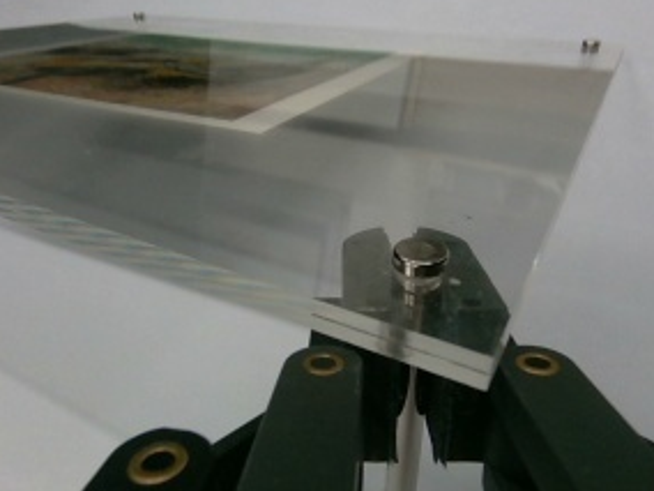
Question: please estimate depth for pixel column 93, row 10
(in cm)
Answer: 43.7 cm

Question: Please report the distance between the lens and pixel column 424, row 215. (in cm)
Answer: 11.6 cm

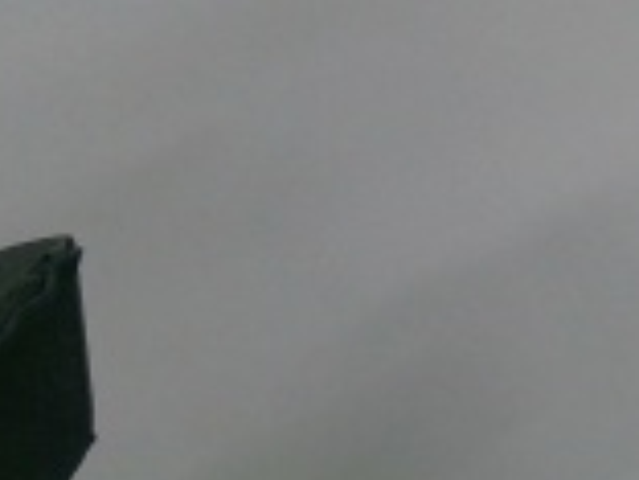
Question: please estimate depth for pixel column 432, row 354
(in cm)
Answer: 14.9 cm

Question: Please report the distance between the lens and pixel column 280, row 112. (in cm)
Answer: 17.3 cm

